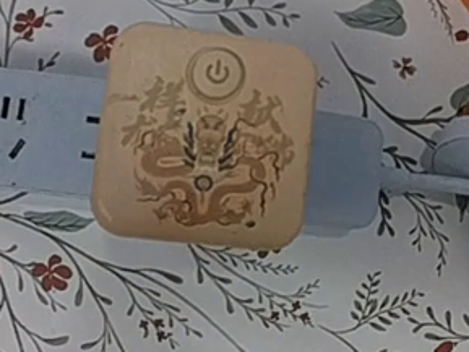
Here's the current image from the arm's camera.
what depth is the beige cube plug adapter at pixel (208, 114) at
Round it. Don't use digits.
fourteen centimetres

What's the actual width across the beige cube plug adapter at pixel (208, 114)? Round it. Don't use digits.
five centimetres

